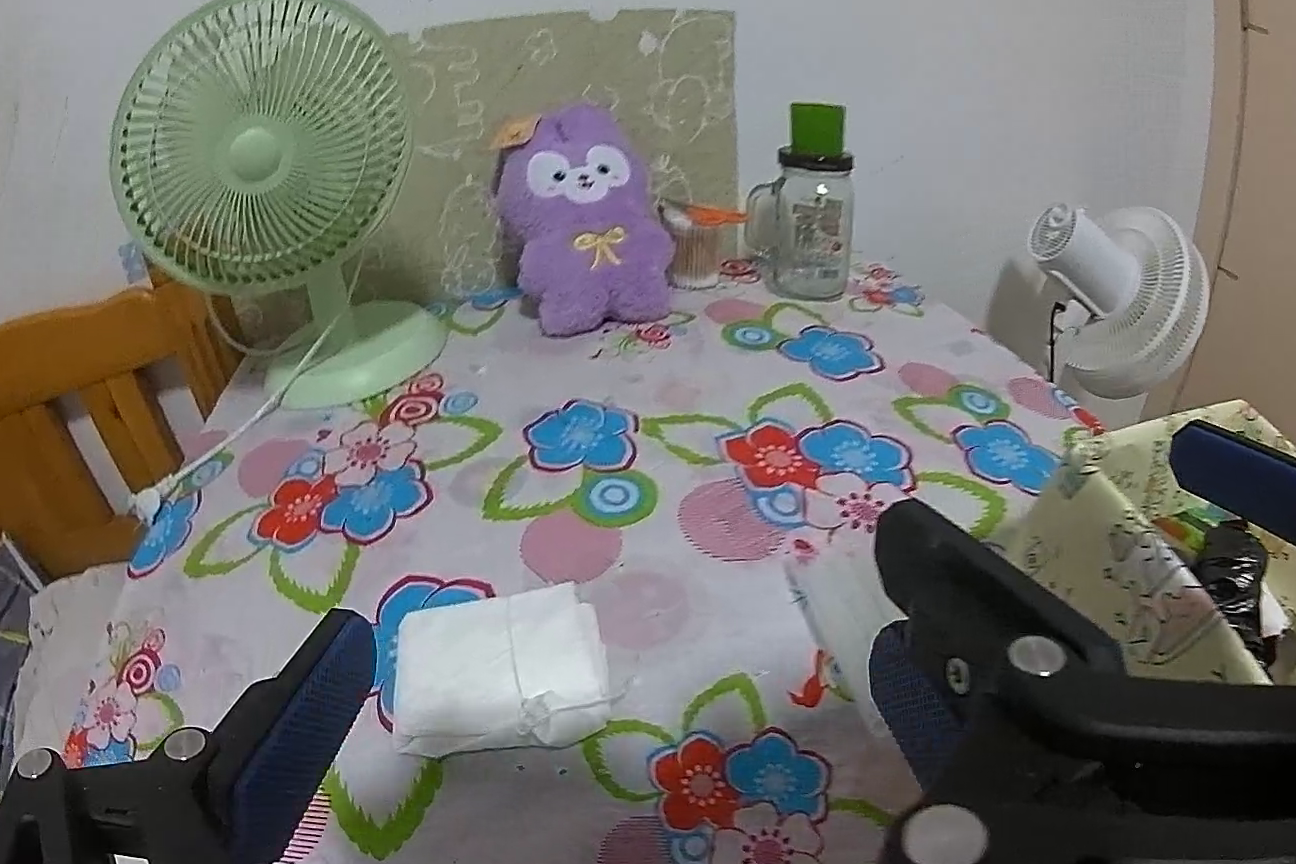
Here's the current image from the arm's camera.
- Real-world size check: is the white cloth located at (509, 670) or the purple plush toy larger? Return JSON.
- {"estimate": "purple plush toy"}
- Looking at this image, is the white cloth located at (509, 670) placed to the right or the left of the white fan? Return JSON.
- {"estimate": "left"}
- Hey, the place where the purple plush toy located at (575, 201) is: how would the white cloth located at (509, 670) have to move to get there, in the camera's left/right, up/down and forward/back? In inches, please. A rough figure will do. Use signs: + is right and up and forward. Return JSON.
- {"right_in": 0, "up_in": 12, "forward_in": 11}
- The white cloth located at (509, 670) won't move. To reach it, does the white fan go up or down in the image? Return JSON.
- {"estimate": "down"}
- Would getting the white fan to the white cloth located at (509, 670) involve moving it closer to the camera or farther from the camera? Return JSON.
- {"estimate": "closer"}
